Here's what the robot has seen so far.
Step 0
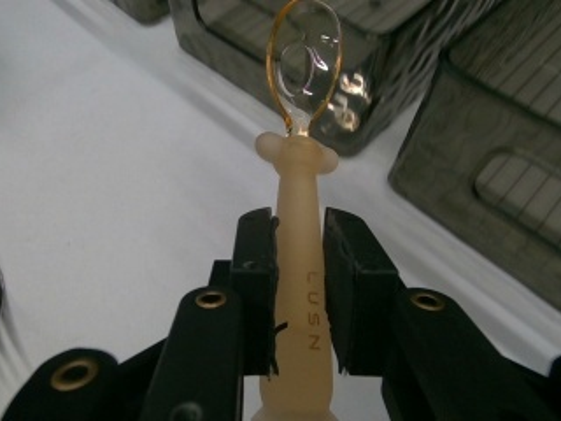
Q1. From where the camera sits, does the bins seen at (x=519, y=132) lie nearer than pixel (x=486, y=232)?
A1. Yes

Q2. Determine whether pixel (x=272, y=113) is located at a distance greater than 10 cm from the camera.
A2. Yes

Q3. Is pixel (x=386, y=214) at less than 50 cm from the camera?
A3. Yes

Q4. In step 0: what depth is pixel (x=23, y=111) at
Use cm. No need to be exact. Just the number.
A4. 23

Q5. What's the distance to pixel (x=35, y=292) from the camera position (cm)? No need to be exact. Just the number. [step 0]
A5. 17

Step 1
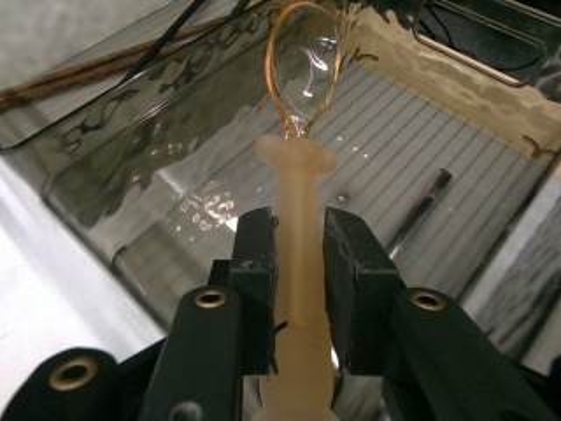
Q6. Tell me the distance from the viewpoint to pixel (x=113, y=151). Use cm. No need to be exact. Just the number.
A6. 20

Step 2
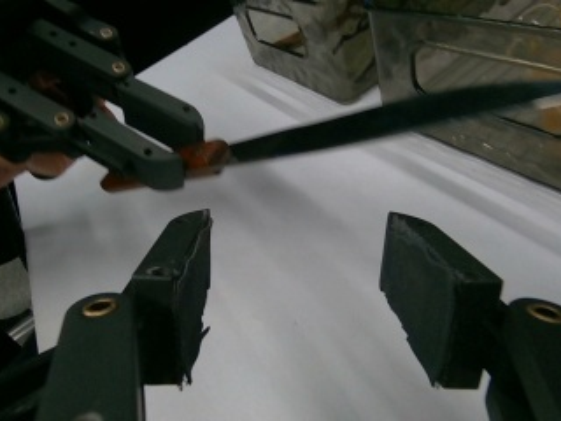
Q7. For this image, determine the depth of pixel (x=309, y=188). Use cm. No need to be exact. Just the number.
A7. 24

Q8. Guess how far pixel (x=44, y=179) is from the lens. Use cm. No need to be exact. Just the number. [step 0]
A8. 20

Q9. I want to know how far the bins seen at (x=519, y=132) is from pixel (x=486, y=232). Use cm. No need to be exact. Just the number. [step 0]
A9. 5

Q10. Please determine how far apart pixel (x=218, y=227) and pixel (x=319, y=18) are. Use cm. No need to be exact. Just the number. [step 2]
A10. 15

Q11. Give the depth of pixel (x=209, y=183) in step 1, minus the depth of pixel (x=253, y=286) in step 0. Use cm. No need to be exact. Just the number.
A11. 17

